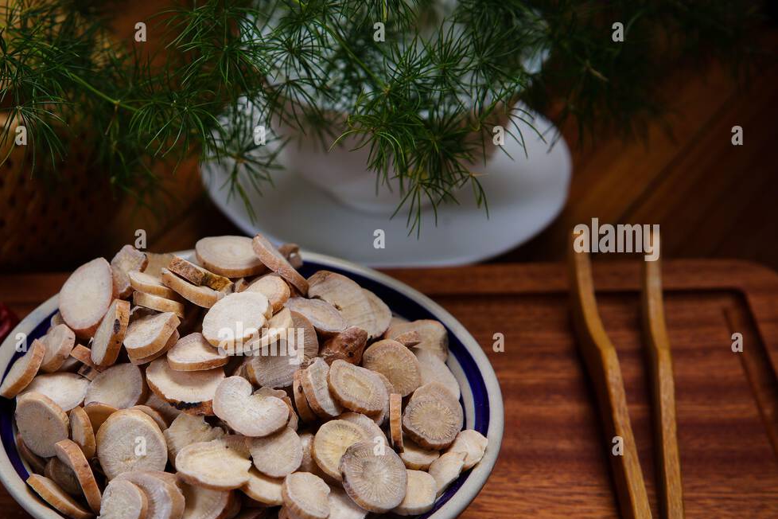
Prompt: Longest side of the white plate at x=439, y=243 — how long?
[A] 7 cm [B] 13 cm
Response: B

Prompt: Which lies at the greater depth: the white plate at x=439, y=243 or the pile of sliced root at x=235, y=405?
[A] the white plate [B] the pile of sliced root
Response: A

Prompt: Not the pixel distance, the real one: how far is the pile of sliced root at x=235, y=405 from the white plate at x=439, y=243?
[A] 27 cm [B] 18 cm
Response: B

